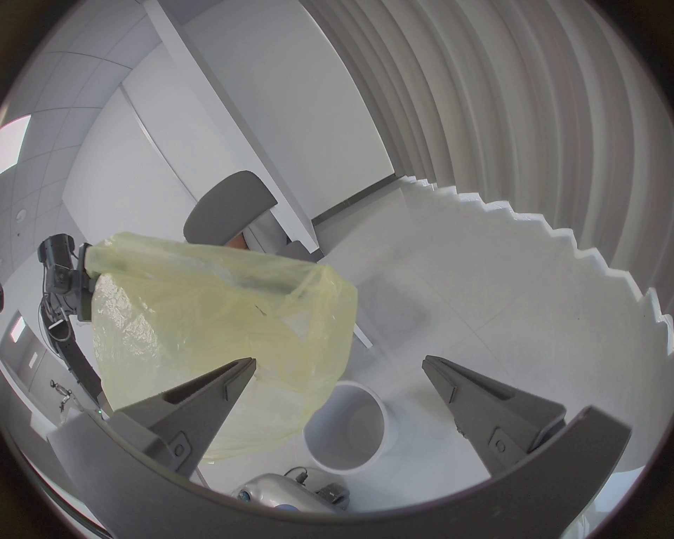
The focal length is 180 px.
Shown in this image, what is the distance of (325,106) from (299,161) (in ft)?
2.05

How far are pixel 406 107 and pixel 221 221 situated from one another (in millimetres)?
1482

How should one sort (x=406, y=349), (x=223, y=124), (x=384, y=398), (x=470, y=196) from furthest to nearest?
(x=470, y=196) > (x=223, y=124) > (x=406, y=349) > (x=384, y=398)

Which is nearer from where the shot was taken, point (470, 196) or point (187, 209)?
point (470, 196)

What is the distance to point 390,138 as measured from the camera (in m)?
1.57

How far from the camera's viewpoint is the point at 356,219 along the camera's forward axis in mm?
1651

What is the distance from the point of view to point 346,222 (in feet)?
5.62

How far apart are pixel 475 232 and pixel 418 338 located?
0.69m

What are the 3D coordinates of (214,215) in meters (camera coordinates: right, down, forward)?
(-0.479, -0.211, 0.613)

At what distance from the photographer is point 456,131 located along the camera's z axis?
0.83 metres

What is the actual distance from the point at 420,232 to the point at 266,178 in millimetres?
1045

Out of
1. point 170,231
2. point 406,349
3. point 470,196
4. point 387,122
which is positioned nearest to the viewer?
point 406,349

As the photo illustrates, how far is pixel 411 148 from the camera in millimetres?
1353

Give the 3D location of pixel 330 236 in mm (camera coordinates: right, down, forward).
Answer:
(-62, -312, 1665)

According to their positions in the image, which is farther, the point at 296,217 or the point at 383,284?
the point at 296,217

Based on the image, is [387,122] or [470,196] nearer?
[470,196]

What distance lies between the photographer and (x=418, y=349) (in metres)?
0.61

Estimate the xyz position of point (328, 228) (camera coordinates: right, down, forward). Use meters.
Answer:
(-0.082, -0.418, 1.808)

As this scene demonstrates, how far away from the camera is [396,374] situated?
588 millimetres

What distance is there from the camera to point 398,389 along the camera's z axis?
546 mm

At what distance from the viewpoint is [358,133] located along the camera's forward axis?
1.61 m

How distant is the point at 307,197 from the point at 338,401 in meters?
1.84

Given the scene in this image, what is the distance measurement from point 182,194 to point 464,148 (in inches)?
100.78
